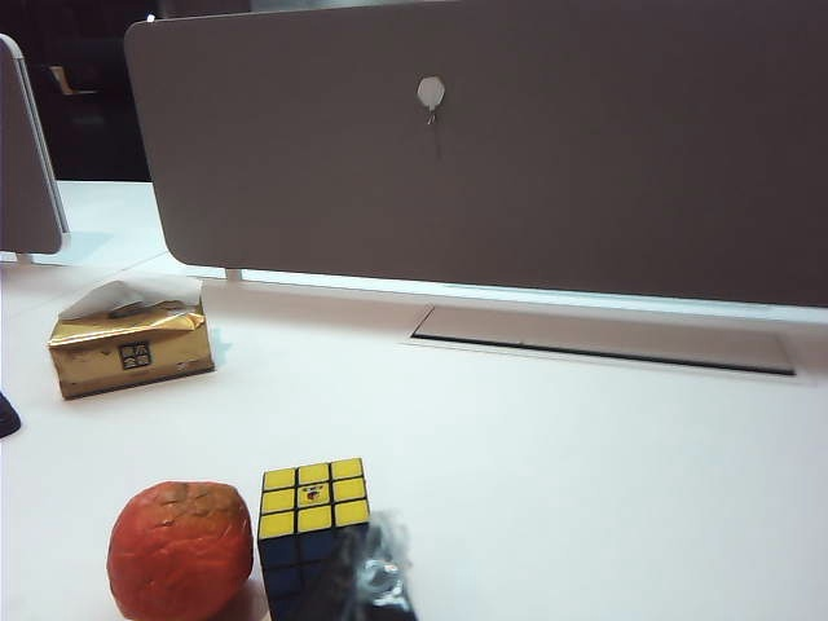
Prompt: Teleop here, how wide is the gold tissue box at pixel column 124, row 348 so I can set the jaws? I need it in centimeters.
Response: 7.6cm

